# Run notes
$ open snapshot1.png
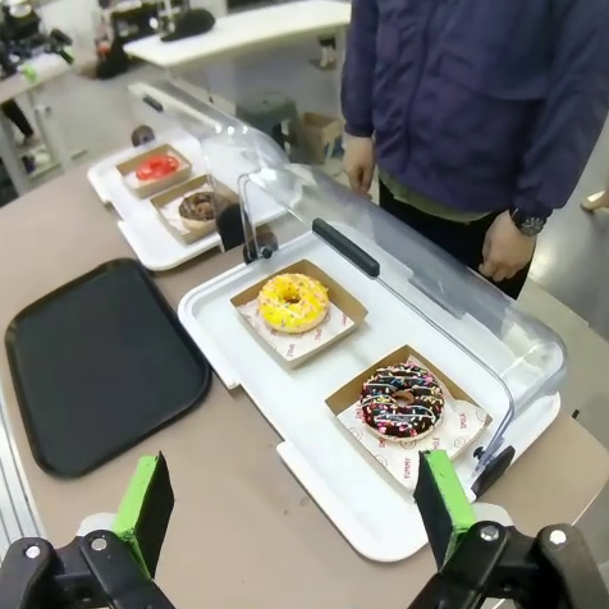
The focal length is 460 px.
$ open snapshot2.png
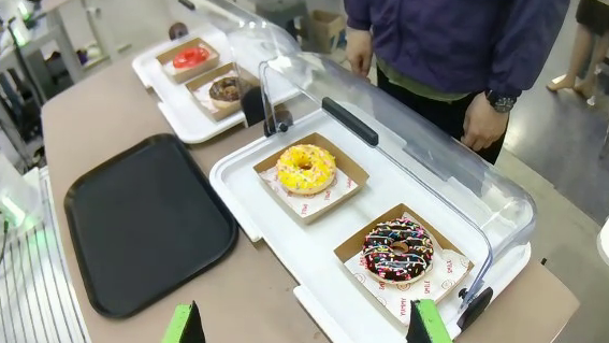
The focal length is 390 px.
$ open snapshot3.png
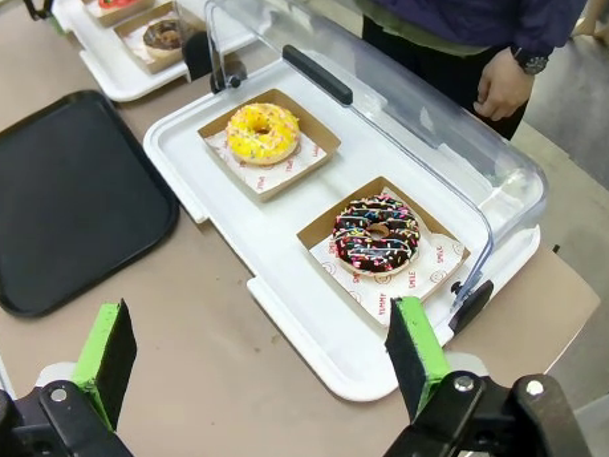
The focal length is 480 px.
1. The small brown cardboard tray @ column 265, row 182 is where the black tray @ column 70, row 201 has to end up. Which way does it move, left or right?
Right
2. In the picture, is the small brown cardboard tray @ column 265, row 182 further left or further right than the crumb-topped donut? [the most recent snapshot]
Left
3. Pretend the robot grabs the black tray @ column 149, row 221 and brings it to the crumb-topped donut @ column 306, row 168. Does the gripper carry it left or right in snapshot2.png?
Right
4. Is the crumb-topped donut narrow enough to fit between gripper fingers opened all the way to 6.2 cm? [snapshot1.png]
No
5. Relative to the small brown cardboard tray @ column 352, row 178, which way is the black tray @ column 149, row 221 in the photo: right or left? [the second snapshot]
Left
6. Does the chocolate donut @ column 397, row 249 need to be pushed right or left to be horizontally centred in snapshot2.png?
Left
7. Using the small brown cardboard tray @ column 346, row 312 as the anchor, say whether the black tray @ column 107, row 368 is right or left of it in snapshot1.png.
Left
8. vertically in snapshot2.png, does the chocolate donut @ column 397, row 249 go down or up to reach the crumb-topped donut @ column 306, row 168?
Up
